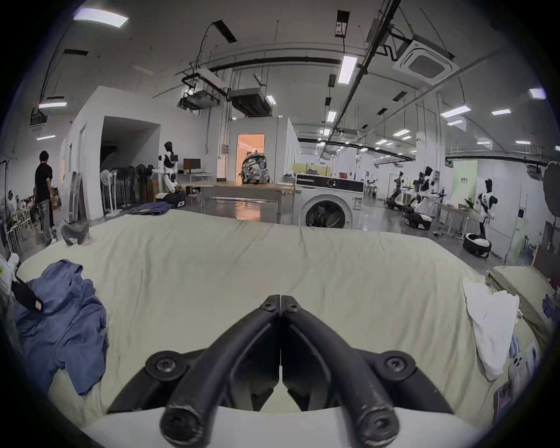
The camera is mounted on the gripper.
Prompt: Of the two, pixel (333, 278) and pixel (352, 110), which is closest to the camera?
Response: pixel (333, 278)

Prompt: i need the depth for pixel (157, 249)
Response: 0.48 m

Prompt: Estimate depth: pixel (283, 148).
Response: 5.92 m

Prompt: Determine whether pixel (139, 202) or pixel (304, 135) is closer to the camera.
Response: pixel (139, 202)

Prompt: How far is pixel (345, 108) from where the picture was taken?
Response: 4.98 m

